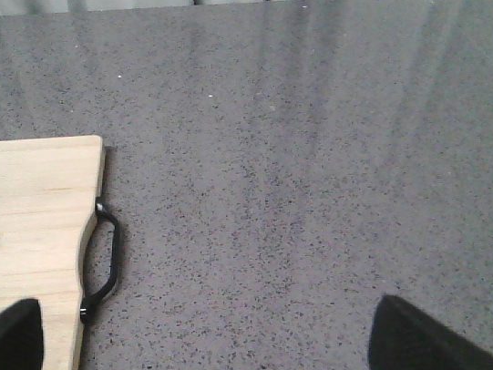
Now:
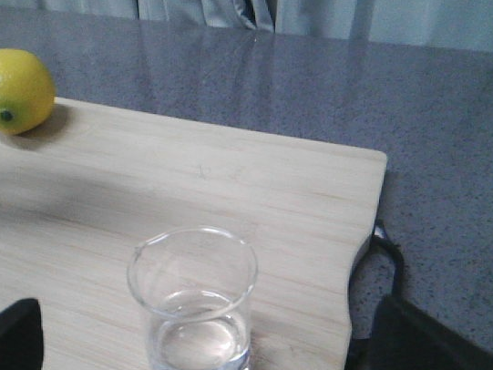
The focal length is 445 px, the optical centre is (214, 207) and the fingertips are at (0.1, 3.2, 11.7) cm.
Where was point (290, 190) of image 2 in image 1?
[26, 194]
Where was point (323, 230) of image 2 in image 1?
[56, 221]
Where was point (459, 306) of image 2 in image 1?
[161, 243]
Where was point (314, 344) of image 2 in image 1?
[56, 313]
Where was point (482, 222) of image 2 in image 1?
[176, 172]
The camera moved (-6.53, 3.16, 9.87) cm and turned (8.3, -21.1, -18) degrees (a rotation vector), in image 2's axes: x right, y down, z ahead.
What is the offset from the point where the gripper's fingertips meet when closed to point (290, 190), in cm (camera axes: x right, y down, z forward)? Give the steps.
In image 1: (26, 194)
Lens distortion: small
With the camera's turn undone = (26, 194) rotated by (-8.3, 21.1, 18) degrees = (200, 228)
Parallax in x = 200 - 290 = -90 px
Pixels from centre = 200 - 214 = -14 px
Depth = (focal length * move right - pixels from centre * move ahead) / parallax = (445 * (-6.53) - (-14) * 9.87) / (-90) = (-2905.85 - (-138.18)) / (-90) = -2767.67 / (-90) = 30.8 cm
Right of the camera = (x - centre x) * depth / focal length = (290 - 214) * 30.8 / 445 = 5.3 cm
Down from the camera = (y - centre y) * depth / focal length = (190 - 207) * 30.8 / 445 = -1.2 cm
From the fingertips = (right, down, depth) - fingertips = (5.3, -1.2, 30.8) - (0.1, 3.2, 11.7) = (5.2, -4.4, 19.1) cm
Is that point where the fingertips would close? no
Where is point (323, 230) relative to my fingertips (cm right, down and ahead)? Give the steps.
In image 1: (56, 221)
Lens distortion: small
With the camera's turn undone = (56, 221) rotated by (-8.3, 21.1, 18) degrees = (216, 261)
Parallax in x = 216 - 323 = -107 px
Pixels from centre = 216 - 214 = 2 px
Depth = (focal length * move right - pixels from centre * move ahead) / parallax = (445 * (-6.53) - 2 * 9.87) / (-107) = (-2905.85 - 19.74) / (-107) = -2925.59 / (-107) = 27.3 cm
Right of the camera = (x - centre x) * depth / focal length = (323 - 214) * 27.3 / 445 = 6.7 cm
Down from the camera = (y - centre y) * depth / focal length = (230 - 207) * 27.3 / 445 = 1.4 cm
From the fingertips = (right, down, depth) - fingertips = (6.7, 1.4, 27.3) - (0.1, 3.2, 11.7) = (6.6, -1.8, 15.6) cm
Is that point where the fingertips would close? no
